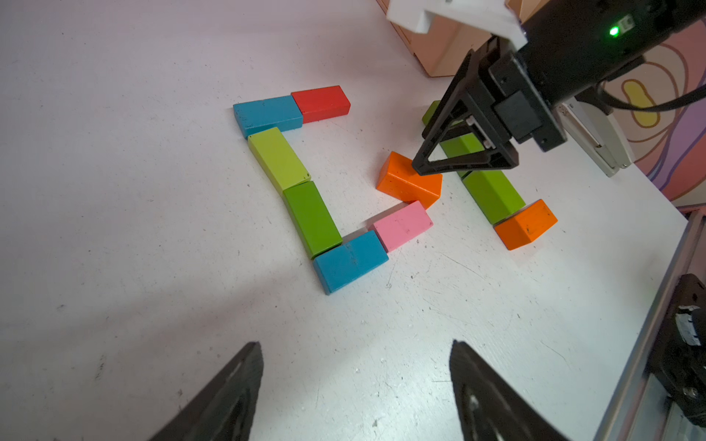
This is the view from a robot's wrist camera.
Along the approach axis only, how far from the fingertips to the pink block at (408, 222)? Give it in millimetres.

Looks like 147 mm.

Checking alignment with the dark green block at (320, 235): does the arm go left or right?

Pretty sure it's left.

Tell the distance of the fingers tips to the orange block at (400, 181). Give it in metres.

0.174 m from the fingertips.

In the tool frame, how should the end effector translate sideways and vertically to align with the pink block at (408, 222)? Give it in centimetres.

You'd move 5.2 cm right and 2.4 cm down.

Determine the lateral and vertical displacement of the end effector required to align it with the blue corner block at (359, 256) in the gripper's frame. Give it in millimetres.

Go 4 mm right and 34 mm down.

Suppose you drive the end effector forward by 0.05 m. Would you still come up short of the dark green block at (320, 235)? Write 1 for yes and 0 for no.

1

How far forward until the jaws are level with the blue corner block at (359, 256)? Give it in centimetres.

10.9 cm forward.

